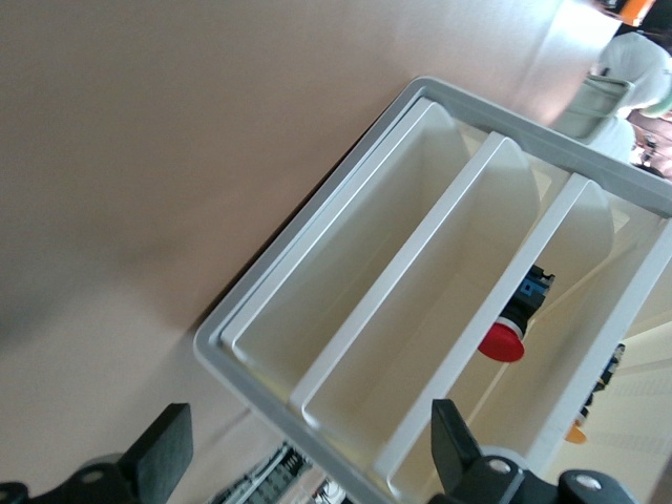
Tell me how far it is between the surface at x=20, y=385 and the surface at x=618, y=216. (in cm) Number only.

39.8

Pick the farther one: the surface at x=20, y=385 or the surface at x=282, y=250.

surface at x=282, y=250

Who's closer to the camera, the surface at x=423, y=437 or the surface at x=91, y=171?

surface at x=91, y=171

In this picture, how far from the camera is the surface at x=426, y=16? (in cm) Number only.

29.5

